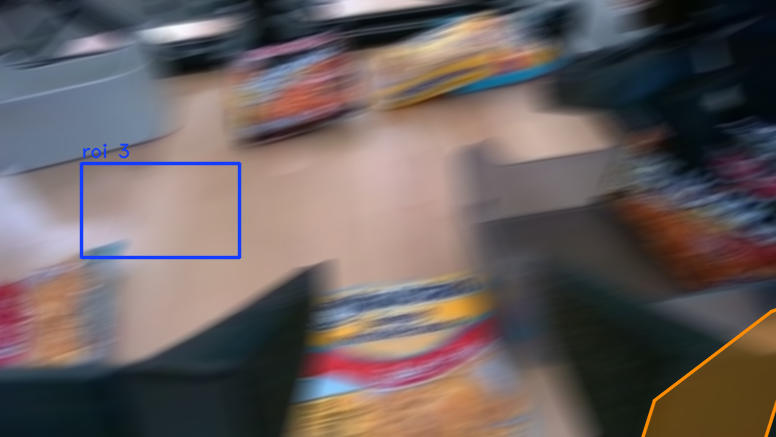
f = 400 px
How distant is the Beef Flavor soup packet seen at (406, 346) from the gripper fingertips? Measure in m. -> 0.14 m away.
